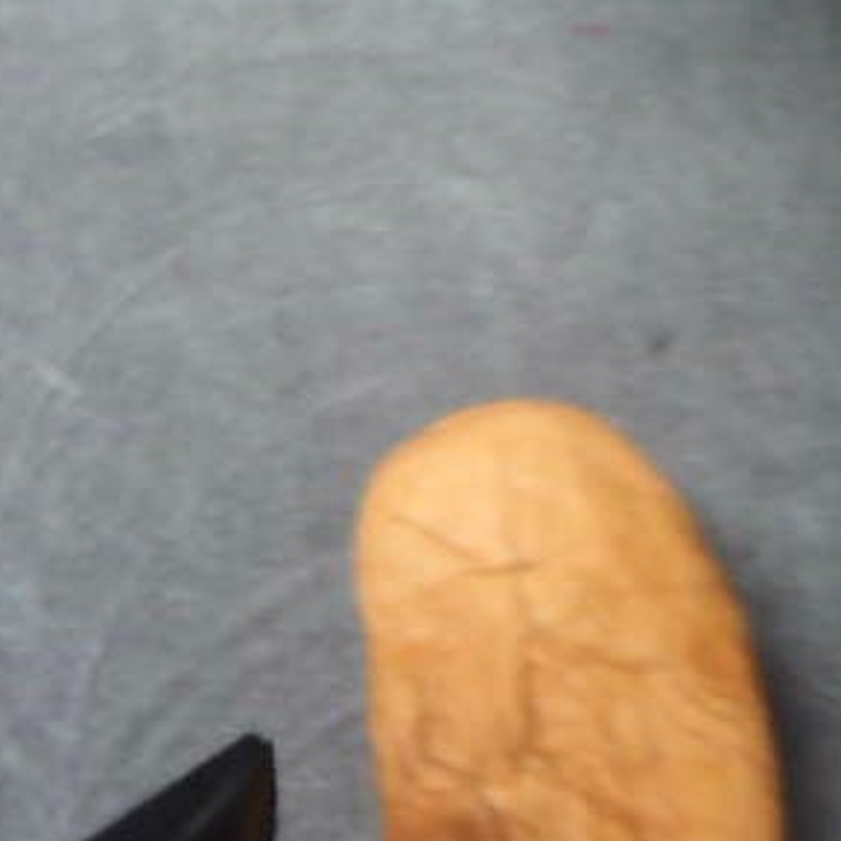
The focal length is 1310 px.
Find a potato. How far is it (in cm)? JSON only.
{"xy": [570, 760], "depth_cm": 14.8}
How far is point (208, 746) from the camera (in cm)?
19.2
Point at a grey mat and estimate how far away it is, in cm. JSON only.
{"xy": [217, 202], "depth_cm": 22.6}
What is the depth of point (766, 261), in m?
0.229
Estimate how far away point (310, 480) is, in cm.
20.8
